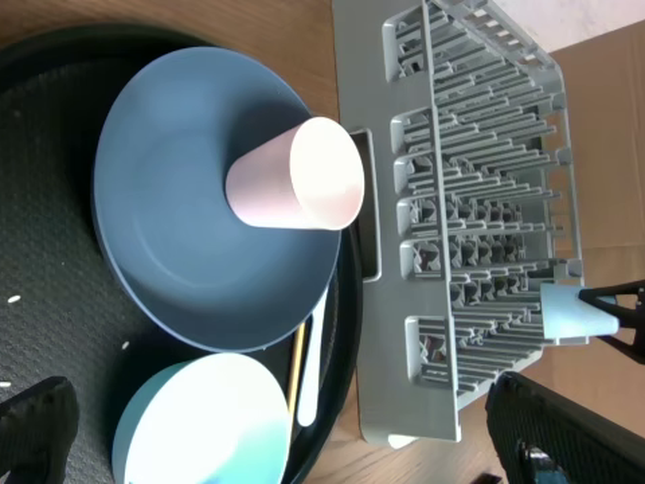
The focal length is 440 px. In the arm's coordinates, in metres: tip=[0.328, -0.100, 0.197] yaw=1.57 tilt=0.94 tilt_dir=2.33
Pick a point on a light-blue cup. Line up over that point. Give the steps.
Light-blue cup: pixel (204, 421)
Going straight down, the gripper lands at: (22, 336)
Gap right in the image ≈ 0.117 m
Gap up in the image ≈ -0.064 m
Image right, in the arm's axes = (cos(yaw), sin(yaw)) = (cos(1.57), sin(1.57)) = (0.001, 1.000)
Image up, in the arm's axes = (-sin(yaw), cos(yaw)) = (-1.000, 0.001)
Move = gap right × image right + gap up × image up = 0.117 × (0.001, 1.000) + (-0.064) × (-1.000, 0.001) = (0.064, 0.117) m
New position = tip + move = (0.328, -0.100) + (0.064, 0.117) = (0.392, 0.017) m
Distance to move = √(0.064² + 0.117²) = 0.133 m
Already lined up (within 0.02 m)? 0.133 ≥ 0.02, so no
